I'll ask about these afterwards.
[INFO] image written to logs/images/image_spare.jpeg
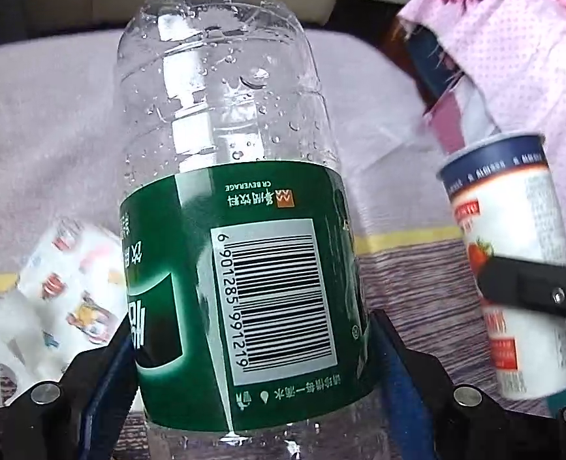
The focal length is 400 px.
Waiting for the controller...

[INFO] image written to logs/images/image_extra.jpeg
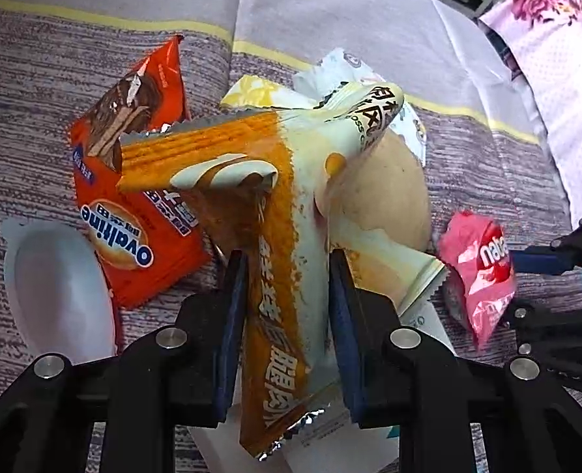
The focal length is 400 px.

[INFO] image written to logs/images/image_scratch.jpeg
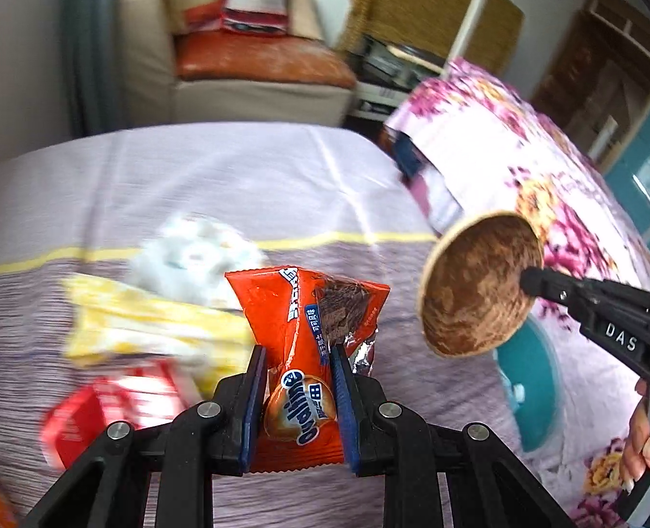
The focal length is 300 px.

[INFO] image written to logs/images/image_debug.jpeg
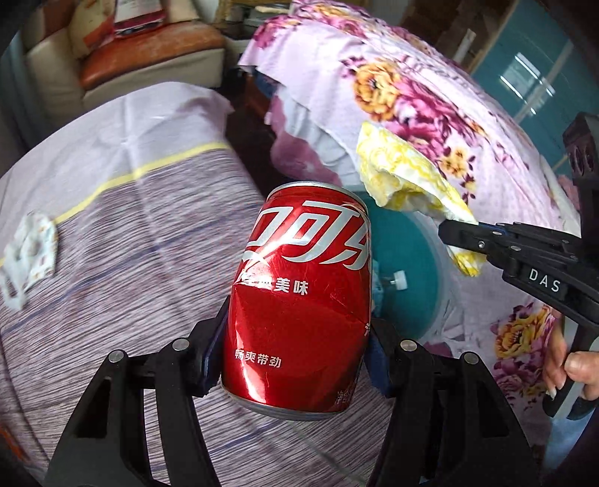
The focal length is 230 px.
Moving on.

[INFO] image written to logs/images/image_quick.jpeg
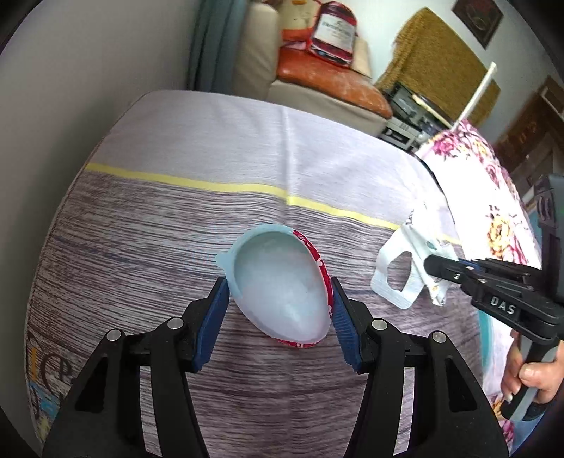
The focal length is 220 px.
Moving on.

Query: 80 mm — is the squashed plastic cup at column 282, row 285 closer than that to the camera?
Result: no
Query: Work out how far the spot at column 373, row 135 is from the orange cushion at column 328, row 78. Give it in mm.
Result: 407
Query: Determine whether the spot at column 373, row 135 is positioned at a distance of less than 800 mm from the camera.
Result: no
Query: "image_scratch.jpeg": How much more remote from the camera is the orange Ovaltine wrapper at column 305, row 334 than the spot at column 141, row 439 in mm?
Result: 38
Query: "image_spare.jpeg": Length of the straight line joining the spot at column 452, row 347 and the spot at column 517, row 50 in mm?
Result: 459
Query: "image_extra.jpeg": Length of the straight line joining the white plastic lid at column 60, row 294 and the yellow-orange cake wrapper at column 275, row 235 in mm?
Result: 110
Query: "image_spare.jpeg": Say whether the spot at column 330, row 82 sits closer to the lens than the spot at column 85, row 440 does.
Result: no
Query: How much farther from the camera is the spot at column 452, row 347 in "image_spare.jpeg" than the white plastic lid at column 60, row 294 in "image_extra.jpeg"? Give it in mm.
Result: 62
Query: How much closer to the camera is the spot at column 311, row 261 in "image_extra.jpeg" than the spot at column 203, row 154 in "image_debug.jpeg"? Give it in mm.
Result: 109
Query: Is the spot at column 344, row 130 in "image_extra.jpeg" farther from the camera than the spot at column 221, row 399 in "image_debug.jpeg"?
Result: no
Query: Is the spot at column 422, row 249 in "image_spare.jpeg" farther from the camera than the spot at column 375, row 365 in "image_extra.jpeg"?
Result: yes
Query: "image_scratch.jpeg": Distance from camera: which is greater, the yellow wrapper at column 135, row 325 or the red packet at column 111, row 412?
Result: yellow wrapper
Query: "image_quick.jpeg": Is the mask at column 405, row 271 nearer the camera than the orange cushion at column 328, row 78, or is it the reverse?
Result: mask
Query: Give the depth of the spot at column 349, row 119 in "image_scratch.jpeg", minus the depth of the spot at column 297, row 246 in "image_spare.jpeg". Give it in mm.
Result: 1241
